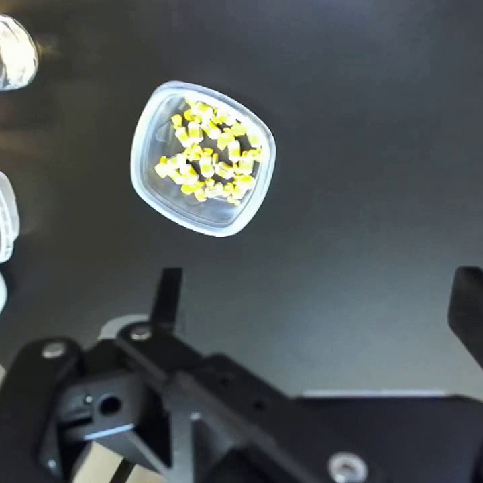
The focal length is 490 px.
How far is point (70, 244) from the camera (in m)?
0.819
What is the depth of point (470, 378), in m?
0.669
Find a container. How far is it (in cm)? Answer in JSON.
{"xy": [153, 181], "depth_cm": 68.4}
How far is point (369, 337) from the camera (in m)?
0.693
